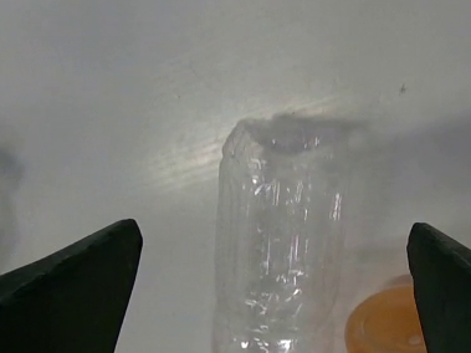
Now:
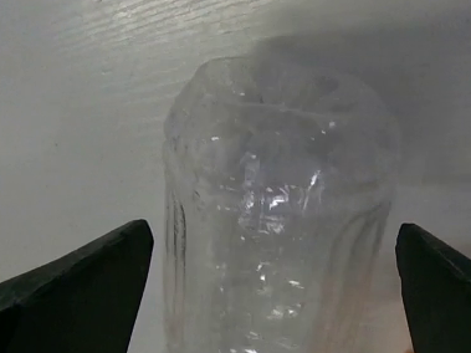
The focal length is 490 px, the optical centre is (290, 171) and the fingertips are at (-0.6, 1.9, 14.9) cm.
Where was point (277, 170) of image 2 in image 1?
[291, 179]
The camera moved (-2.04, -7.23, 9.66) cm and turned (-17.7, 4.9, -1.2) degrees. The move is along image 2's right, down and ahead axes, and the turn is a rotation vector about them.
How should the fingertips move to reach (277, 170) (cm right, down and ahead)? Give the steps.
Match in image 1: (291, 179)
Lens distortion: small
Without the rotation = (291, 179) rotated by (17.7, -4.9, 1.2) degrees = (249, 23)
Disparity in y = 23 − 170 = -147 px
Pixels from centre = 23 − 171 = -148 px
Depth = (focal length × move down − pixels from centre × move ahead) / disparity = (490 × (-7.23) − (-148) × 9.66) / (-147) = (-3542.7 − (-1429.68)) / (-147) = -2113.02 / (-147) = 14.4 cm
Right of the camera = (x − centre x) × depth / focal length = (277 − 290) × 14.4 / 490 = -0.4 cm
Down from the camera = (y − centre y) × depth / focal length = (170 − 171) × 14.4 / 490 = 0.0 cm
Offset = (right, down, depth) − fingertips = (-0.4, 0.0, 14.4) − (-0.6, 1.9, 14.9) = (0.2, -1.9, -0.5) cm
Between the fingers? maybe
